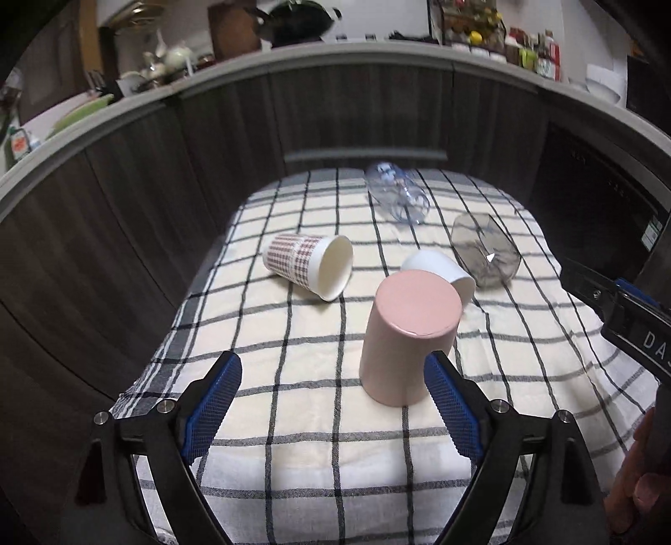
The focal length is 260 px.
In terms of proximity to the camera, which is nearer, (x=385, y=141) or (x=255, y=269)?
(x=255, y=269)

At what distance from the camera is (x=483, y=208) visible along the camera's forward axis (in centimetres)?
41.8

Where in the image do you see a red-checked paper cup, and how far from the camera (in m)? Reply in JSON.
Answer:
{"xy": [310, 264], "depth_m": 0.259}

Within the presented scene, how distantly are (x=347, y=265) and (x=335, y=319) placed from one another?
0.070 m

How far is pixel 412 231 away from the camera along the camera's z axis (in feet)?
1.244

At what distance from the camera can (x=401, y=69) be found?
0.569m

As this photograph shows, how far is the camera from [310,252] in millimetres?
263

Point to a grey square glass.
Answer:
(486,251)

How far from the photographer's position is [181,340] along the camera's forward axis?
0.268 m

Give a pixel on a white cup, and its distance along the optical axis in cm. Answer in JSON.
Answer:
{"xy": [444, 268], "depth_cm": 23.0}

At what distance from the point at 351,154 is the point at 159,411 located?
2.958ft

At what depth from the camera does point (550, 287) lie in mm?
276

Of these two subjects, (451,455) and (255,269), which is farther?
(255,269)

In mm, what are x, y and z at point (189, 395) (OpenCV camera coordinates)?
(-49, 38, 73)

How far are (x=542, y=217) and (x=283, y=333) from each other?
3.423ft

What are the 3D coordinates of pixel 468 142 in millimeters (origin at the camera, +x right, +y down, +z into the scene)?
(481, -505, 722)

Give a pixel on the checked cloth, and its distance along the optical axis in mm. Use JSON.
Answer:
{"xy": [293, 453], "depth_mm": 184}

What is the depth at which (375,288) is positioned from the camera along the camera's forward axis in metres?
0.307

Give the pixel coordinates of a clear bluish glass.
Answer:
(396, 195)

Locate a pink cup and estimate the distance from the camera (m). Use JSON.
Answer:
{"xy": [407, 339], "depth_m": 0.141}

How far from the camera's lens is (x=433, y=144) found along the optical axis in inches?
29.61

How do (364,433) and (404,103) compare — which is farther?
(404,103)

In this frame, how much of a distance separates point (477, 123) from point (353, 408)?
36.97 inches
